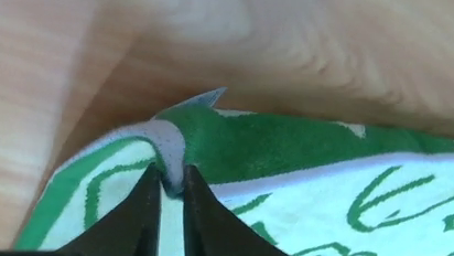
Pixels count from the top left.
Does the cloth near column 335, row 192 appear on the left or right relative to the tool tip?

I'd say right.

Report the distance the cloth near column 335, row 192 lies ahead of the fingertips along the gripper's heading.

Close to 5.6 cm.

